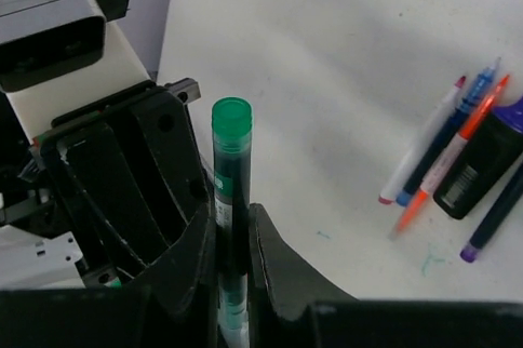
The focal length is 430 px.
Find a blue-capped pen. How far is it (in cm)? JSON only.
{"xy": [482, 82], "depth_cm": 25.4}
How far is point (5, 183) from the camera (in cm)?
25.0
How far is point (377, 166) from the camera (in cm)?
33.5
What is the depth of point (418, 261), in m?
0.31
